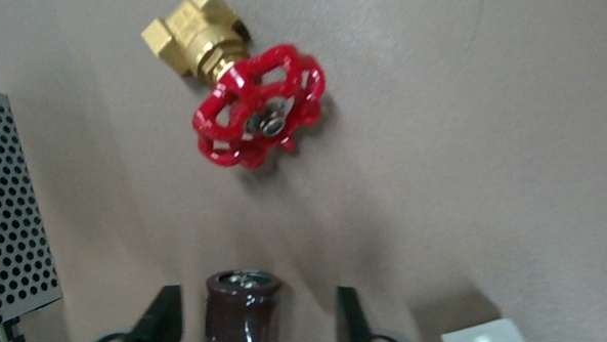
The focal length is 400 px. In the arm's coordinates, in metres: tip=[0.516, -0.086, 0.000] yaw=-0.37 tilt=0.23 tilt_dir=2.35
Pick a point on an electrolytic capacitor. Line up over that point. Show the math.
Electrolytic capacitor: at (243, 338)
Spot straight below the gripper: (257, 318)
Error right in the picture ≈ 0.000 m
Error up in the picture ≈ 0.000 m
Picture right, in the arm's axes = (cos(yaw), sin(yaw)) = (cos(-0.37), sin(-0.37)) = (0.932, -0.362)
Picture up, in the arm's axes = (-sin(yaw), cos(yaw)) = (0.362, 0.932)
Move = error right * picture right + error up * picture up = 0.000 * (0.932, -0.362) + 0.000 * (0.362, 0.932) = (0.000, 0.000) m
Target = tip + move = (0.516, -0.086) + (0.000, 0.000) = (0.516, -0.086) m
Distance to move = sqrt(0.000^2 + 0.000^2) = 0.000 m
Lined up before the move (within 0.02 m)? 0.000 < 0.02, so yes
